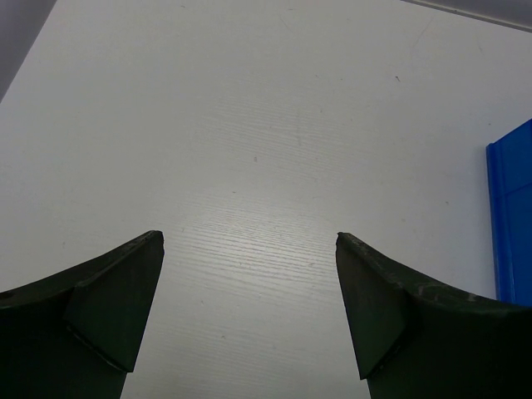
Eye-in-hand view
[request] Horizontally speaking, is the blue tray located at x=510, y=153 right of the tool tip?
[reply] Yes
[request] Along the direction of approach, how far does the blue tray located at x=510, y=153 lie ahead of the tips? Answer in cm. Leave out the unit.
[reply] 22.8
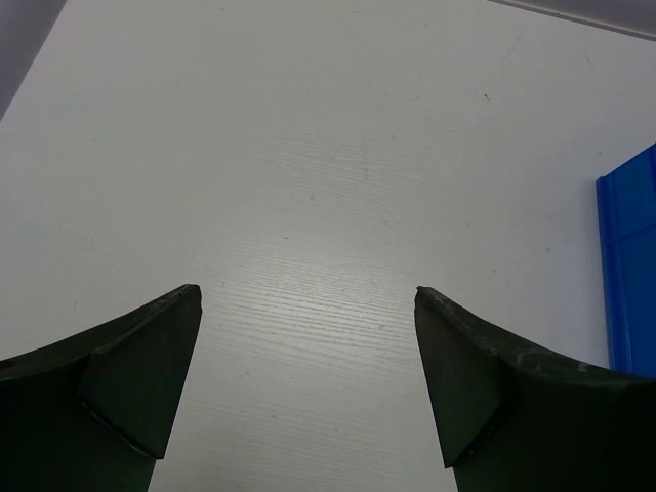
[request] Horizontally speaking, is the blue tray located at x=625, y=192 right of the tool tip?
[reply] Yes
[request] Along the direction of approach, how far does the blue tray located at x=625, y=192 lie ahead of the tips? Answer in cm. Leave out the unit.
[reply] 22.6
